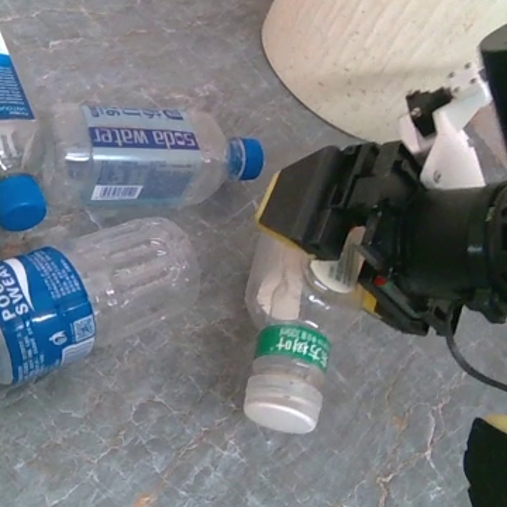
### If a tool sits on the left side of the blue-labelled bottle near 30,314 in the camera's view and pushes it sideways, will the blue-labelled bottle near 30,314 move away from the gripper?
no

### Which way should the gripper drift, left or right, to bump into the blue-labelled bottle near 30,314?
left

